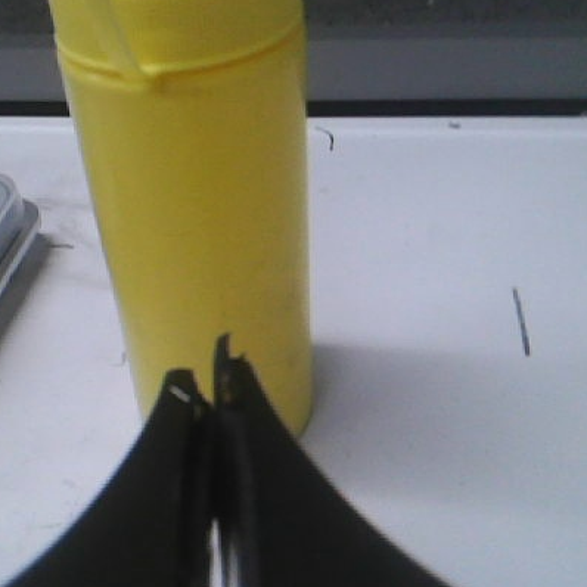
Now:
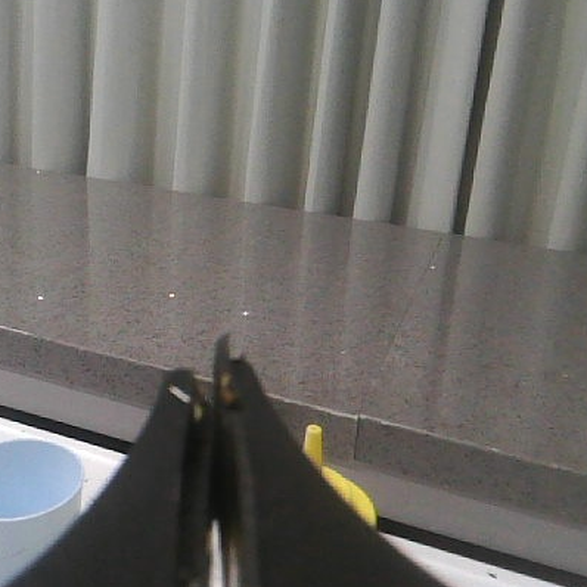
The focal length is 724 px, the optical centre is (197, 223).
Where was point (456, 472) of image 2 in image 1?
[398, 0]
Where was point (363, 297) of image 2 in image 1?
out of view
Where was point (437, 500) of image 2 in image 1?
[376, 51]
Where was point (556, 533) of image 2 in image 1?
[534, 49]
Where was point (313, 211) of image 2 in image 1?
out of view
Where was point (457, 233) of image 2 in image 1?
out of view
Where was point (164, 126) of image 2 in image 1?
out of view
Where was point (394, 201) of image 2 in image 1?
out of view
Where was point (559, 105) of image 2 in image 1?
out of view
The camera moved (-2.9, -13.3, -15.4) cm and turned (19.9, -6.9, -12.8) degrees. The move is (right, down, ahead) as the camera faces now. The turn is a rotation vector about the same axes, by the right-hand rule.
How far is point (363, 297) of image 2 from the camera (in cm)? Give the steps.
In image 1: out of view, so can't triangulate
Estimated depth ≈ 81.4 cm
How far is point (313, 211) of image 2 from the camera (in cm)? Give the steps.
In image 1: out of view, so can't triangulate
Estimated depth ≈ 119.8 cm
